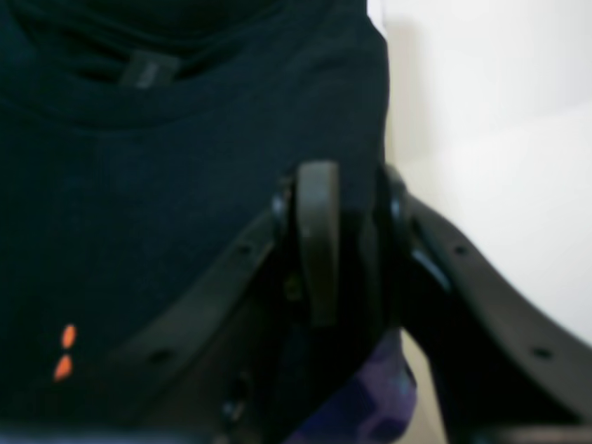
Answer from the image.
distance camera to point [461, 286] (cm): 6.7
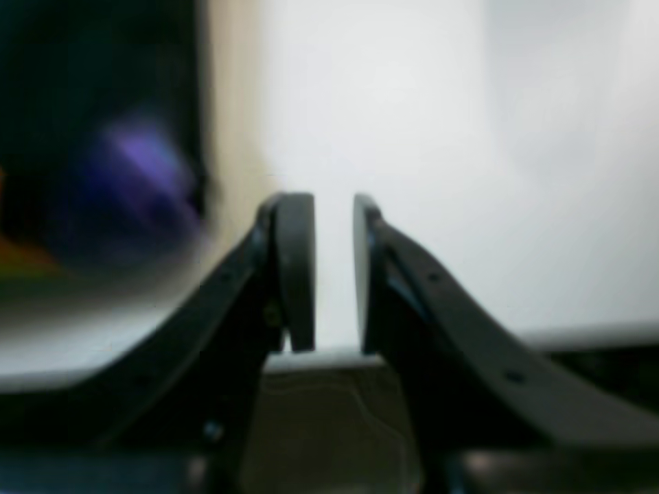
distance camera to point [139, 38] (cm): 17.3
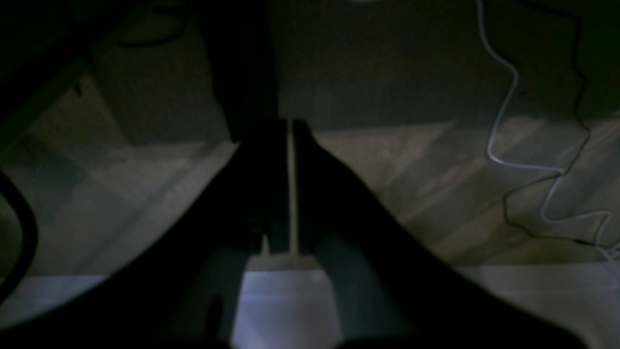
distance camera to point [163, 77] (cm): 58.2
